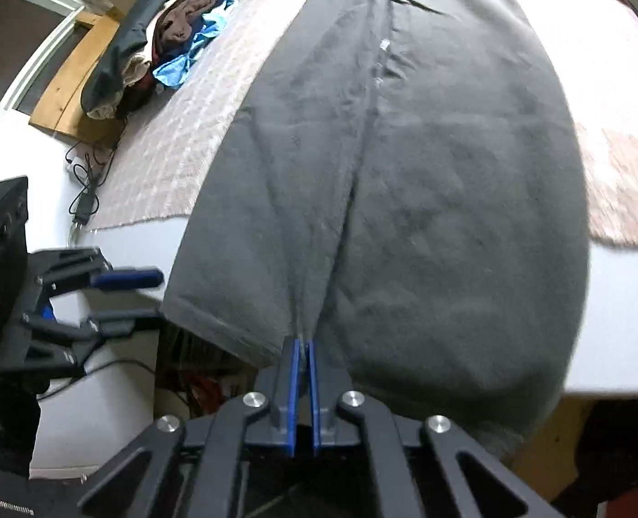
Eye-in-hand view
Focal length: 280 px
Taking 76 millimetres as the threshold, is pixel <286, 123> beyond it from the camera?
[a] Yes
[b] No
a

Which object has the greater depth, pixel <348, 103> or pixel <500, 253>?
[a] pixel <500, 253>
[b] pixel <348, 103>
b

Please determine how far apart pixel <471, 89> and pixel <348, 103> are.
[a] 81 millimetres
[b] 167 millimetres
a

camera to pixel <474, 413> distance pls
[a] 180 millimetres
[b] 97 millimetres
b

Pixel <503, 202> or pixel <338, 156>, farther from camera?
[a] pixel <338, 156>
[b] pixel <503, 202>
a

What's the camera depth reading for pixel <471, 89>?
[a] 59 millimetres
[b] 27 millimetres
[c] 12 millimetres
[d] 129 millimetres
d

